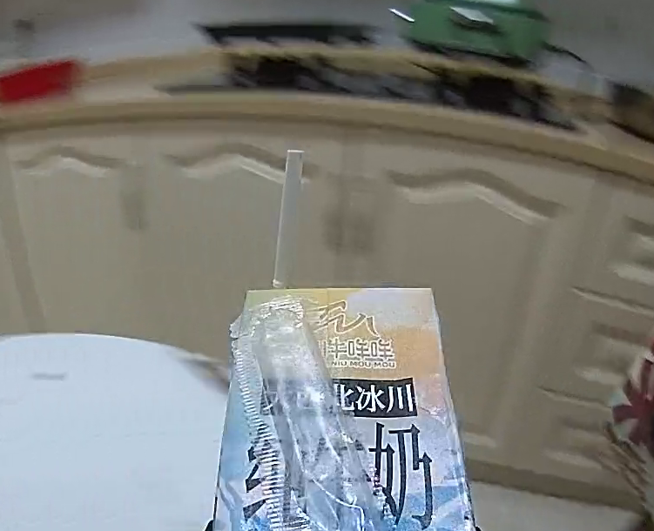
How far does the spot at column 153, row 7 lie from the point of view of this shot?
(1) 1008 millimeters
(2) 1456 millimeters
(2)
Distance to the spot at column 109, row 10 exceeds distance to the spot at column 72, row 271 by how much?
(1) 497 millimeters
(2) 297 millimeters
(2)
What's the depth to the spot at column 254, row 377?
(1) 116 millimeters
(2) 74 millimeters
(1)
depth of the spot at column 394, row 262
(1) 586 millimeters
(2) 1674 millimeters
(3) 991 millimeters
(3)
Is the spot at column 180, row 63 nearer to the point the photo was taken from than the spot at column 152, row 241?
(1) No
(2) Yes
(1)
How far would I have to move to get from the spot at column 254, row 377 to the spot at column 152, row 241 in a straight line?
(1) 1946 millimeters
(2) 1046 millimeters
(2)
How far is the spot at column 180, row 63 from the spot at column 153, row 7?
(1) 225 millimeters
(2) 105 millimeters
(1)
